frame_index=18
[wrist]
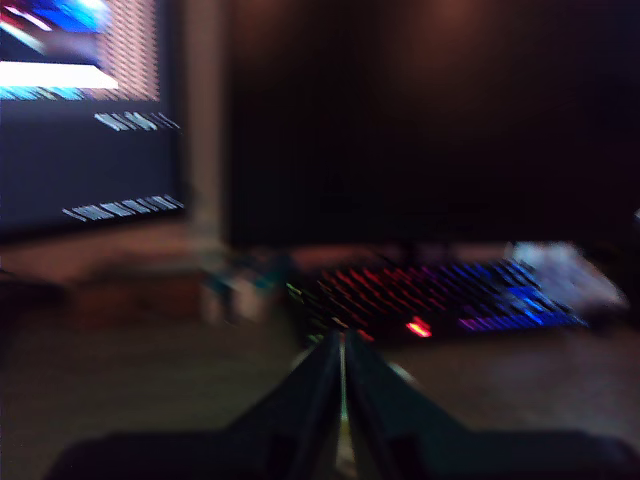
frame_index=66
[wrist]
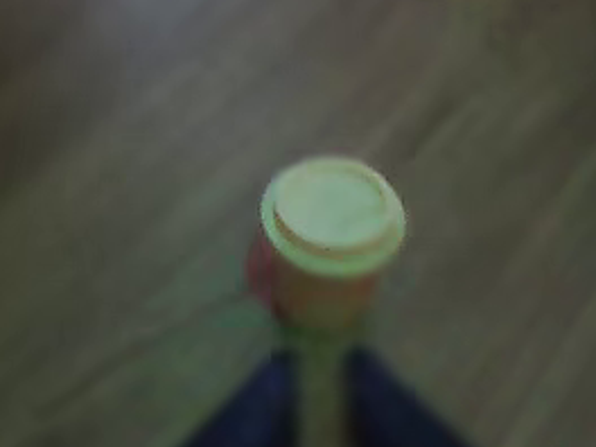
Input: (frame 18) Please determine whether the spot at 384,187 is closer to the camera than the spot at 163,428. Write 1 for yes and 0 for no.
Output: 0
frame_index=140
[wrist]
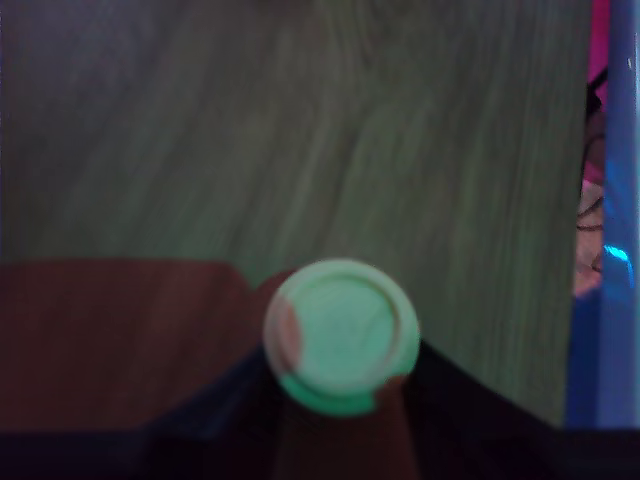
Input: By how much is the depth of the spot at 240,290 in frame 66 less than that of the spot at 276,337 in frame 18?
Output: 9.4 in
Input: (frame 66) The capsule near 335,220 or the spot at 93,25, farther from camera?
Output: the spot at 93,25
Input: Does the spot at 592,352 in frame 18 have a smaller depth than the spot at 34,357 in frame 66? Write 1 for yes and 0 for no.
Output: 0
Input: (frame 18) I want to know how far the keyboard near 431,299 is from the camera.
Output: around 22.1 in
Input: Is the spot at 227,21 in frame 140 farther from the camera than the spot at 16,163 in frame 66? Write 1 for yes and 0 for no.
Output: 0
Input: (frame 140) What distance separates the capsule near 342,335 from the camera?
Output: around 3.5 in
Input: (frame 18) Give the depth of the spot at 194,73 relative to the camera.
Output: around 19.6 in
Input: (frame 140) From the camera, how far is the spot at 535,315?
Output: around 6.3 in
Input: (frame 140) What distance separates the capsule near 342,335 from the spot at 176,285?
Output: around 2.8 in
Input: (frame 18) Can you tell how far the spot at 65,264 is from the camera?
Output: around 23.2 in
